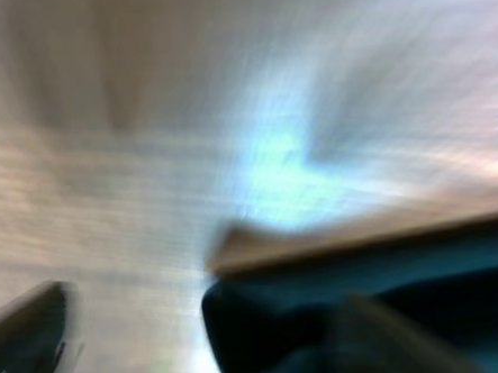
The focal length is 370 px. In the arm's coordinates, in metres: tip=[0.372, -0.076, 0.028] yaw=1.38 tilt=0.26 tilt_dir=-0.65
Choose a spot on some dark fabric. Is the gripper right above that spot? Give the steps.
Dark fabric: at (476, 284)
Where the gripper would land: (216, 203)
Gap right in the picture: about 0.089 m
Gap up in the picture: about -0.019 m
Picture right, in the arm's axes = (cos(yaw), sin(yaw)) = (cos(1.38), sin(1.38)) = (0.190, 0.982)
Picture up, in the arm's axes = (-sin(yaw), cos(yaw)) = (-0.982, 0.190)
Move = gap right * picture right + gap up * picture up = 0.089 * (0.190, 0.982) + (-0.019) * (-0.982, 0.190) = (0.036, 0.084) m
New position = tip + move = (0.372, -0.076) + (0.036, 0.084) = (0.408, 0.008) m
Distance to move = sqrt(0.036^2 + 0.084^2) = 0.091 m
Lined up (within 0.02 m)? 0.091 >= 0.02, so no
